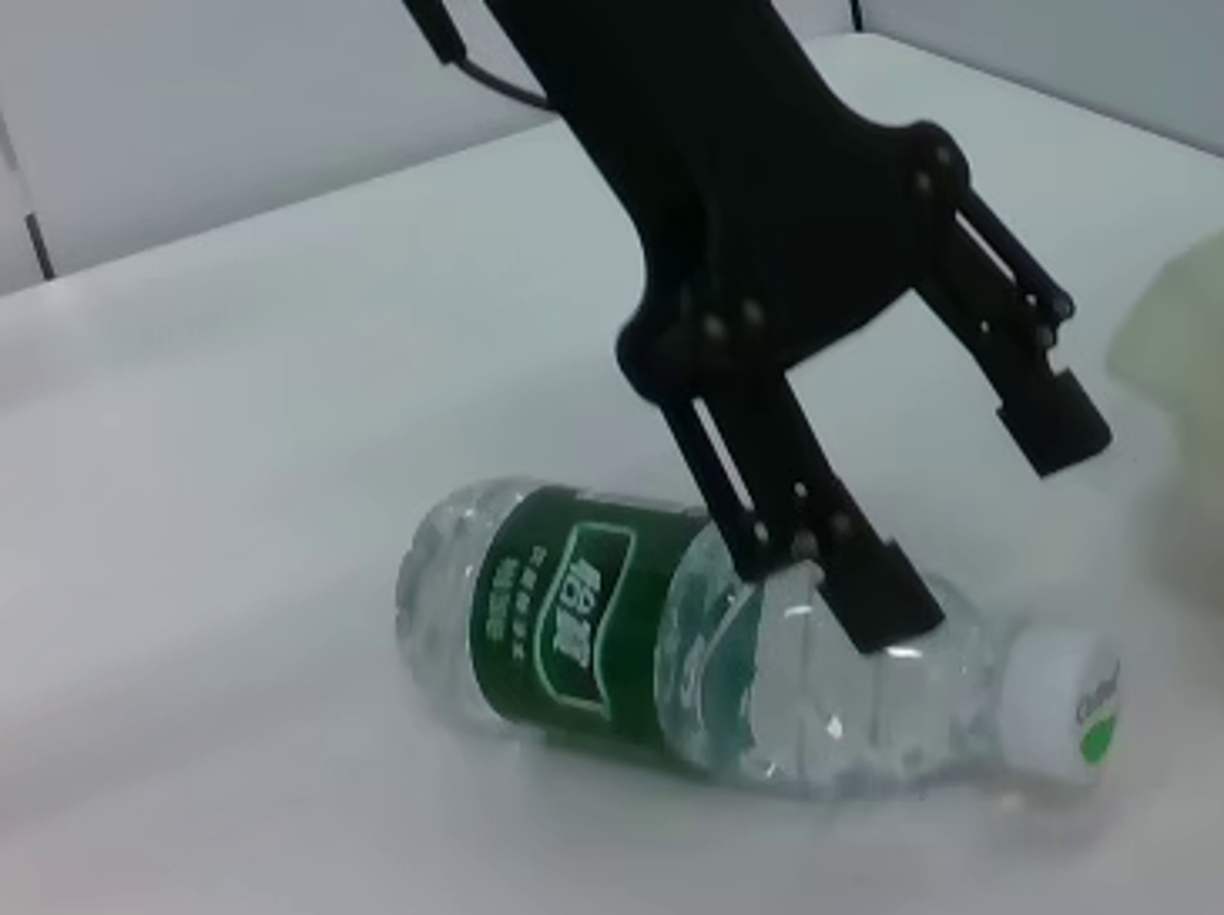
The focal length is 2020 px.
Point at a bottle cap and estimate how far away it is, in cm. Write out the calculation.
Location: (1061, 692)
Edges: (1058, 628), (1058, 779)
Apparent size = 779 − 628 = 151 px
Actual size ≈ 3.1 cm
Depth = focal length × actual size / apparent size = 2020 × 3.1 / 151 = 41.5 cm
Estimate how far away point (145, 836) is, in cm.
50.7
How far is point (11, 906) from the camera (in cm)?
49.0
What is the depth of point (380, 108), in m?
0.95
